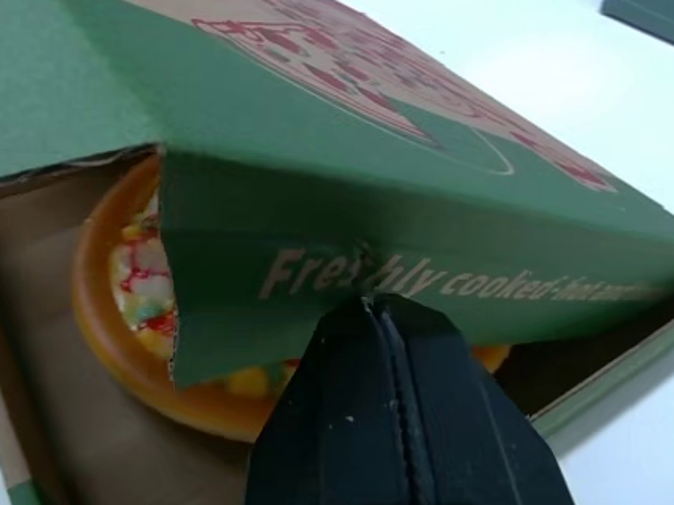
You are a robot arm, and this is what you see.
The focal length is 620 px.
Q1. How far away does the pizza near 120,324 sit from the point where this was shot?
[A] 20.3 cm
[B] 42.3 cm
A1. A

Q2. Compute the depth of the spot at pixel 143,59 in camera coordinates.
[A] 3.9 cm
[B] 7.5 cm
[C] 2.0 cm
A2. B

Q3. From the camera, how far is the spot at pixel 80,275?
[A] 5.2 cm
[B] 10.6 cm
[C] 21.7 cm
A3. C

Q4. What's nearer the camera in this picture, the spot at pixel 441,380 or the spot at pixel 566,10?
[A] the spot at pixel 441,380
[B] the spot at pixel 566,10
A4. A

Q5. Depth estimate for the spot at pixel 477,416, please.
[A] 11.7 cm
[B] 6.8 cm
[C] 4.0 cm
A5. B

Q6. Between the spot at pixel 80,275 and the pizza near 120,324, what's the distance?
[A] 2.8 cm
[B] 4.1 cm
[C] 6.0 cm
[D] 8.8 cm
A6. A

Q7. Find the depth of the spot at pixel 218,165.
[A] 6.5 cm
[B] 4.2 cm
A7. A

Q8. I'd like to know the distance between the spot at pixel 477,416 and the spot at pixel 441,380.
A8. 0.6 cm

